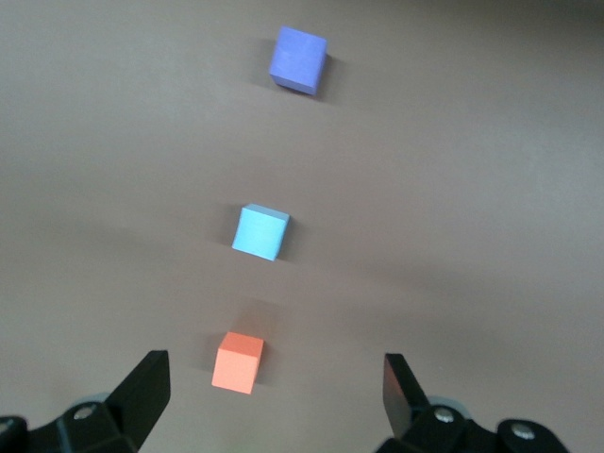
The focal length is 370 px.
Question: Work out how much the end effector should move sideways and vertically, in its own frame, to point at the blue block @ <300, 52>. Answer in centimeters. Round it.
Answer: Right by 1 cm / up by 25 cm.

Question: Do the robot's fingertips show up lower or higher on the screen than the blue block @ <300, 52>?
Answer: Lower.

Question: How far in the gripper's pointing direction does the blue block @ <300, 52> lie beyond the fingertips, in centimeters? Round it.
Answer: About 33 cm.

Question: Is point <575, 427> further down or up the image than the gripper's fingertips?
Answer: Down.

